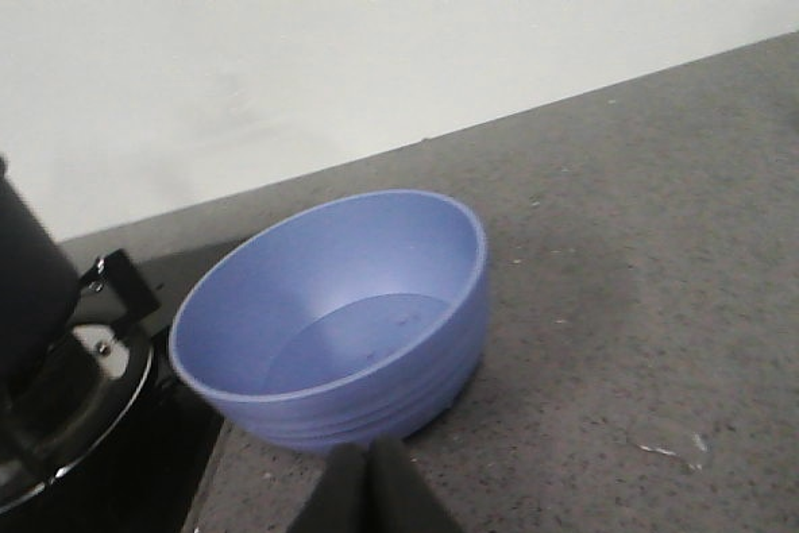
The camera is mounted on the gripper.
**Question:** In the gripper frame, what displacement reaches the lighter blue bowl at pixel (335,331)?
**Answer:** left by 0.7 inches / down by 2.6 inches / forward by 9.2 inches

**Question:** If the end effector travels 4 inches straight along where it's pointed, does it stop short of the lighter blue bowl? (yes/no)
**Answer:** yes

